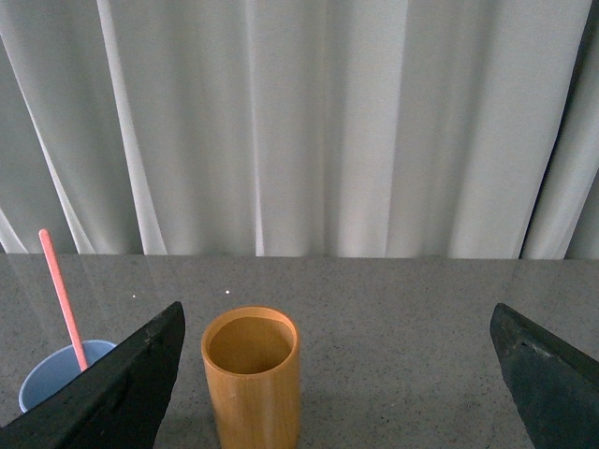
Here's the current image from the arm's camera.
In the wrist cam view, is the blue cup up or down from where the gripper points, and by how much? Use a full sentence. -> The vertical component of the blue cup's offset from the gripper axis, in the wrist image, is 207 millimeters down.
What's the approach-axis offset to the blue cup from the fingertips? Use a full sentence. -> In the pointing direction, the distance still to close between the jaws and the blue cup is 148 millimeters.
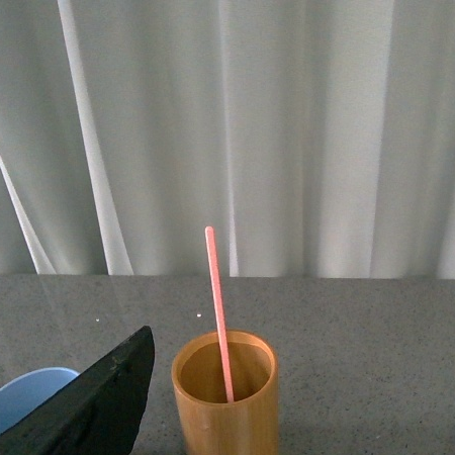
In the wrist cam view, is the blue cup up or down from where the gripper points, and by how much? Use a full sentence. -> The vertical component of the blue cup's offset from the gripper axis, in the wrist image, is 203 millimeters down.
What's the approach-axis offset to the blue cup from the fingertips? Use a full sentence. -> In the pointing direction, the distance still to close between the jaws and the blue cup is 155 millimeters.
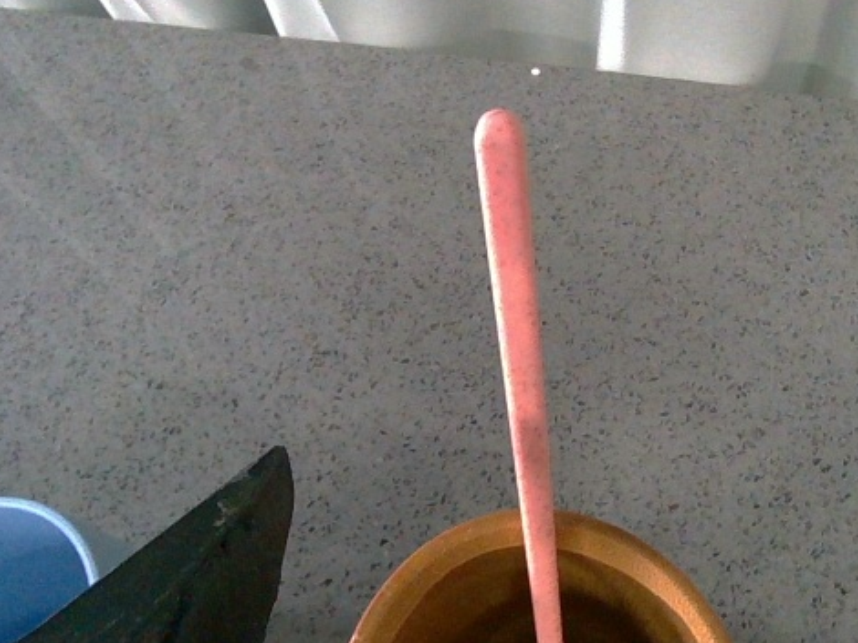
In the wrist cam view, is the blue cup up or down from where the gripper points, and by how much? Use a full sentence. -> The vertical component of the blue cup's offset from the gripper axis, in the wrist image, is 101 millimeters down.
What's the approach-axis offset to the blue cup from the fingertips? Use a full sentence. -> In the pointing direction, the distance still to close between the jaws and the blue cup is 69 millimeters.
